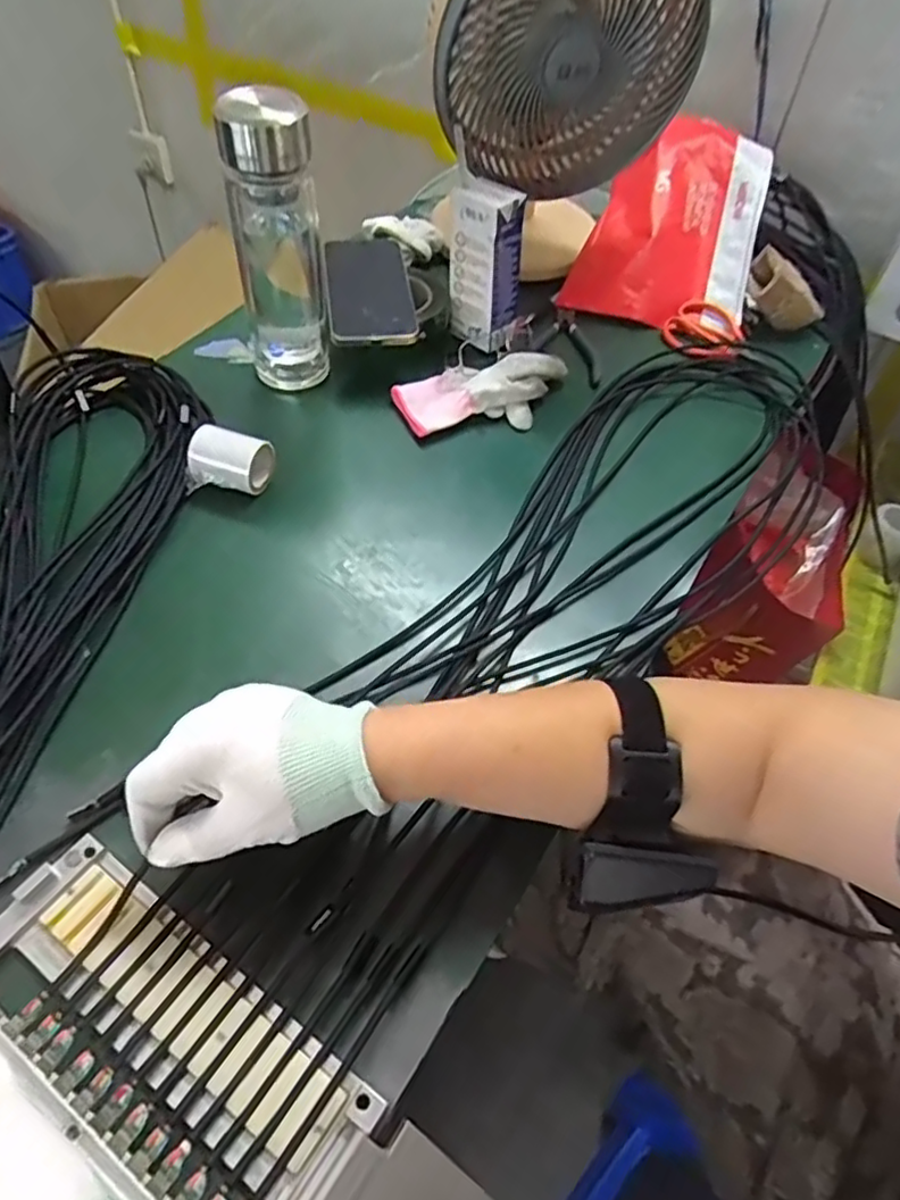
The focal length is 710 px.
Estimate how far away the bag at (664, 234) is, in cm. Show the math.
Endpoints: (692, 116), (649, 327)
Real size ≈ 22.0 cm
Size in pixels = √((692 − 649)² + (327 − 116)²) = 215 px
Distance from the camera = focal length × real size / size in pixels = 710 × 22.0 / 215 = 72.7 cm
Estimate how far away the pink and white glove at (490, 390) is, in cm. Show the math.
Endpoints: (390, 390), (566, 377)
Real size ≈ 15.3 cm
Size in pixels = √((566 − 390)² + (390 − 377)²) = 176 px
Distance from the camera = focal length × real size / size in pixels = 710 × 15.3 / 176 = 61.7 cm
